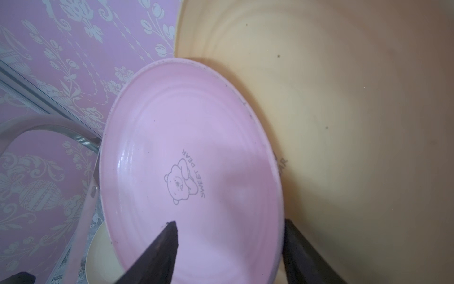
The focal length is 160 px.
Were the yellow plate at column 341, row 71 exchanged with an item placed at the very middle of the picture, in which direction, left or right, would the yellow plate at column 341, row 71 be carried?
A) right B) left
B) left
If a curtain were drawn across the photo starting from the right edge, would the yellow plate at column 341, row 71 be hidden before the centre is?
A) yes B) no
A) yes
